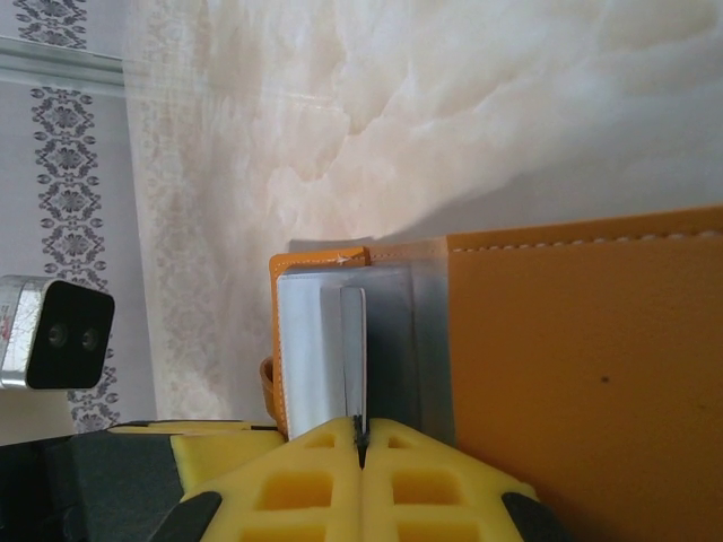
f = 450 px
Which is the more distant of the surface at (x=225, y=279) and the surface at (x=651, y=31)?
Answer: The surface at (x=225, y=279)
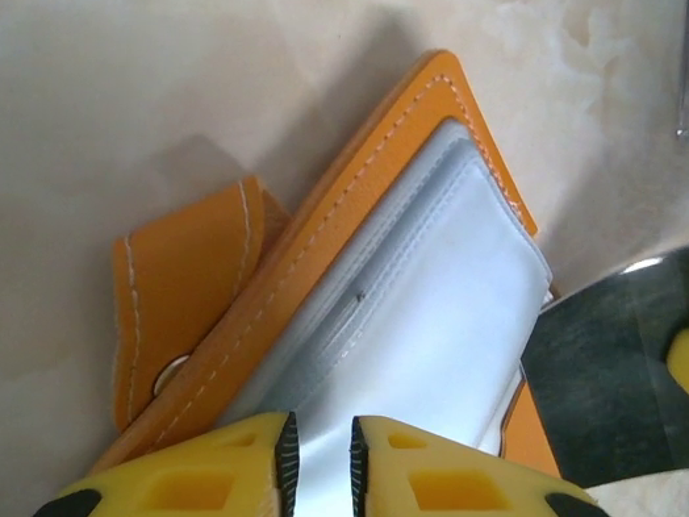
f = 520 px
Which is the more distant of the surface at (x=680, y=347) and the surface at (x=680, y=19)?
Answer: The surface at (x=680, y=19)
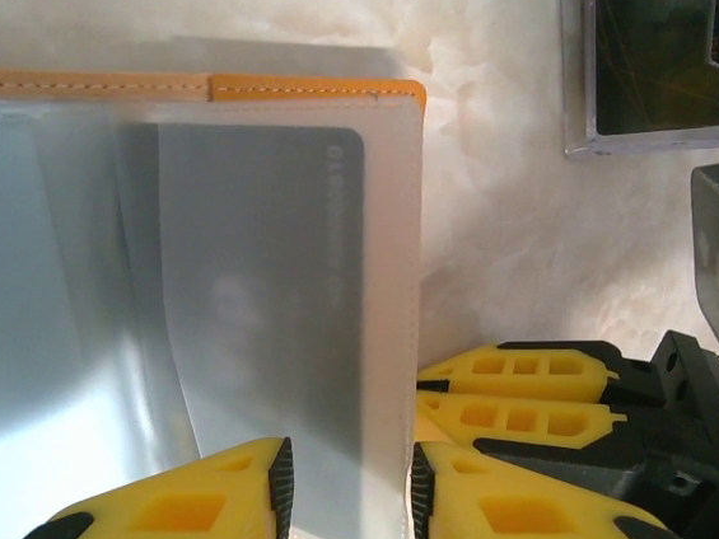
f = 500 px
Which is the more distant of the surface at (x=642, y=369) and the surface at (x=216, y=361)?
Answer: The surface at (x=642, y=369)
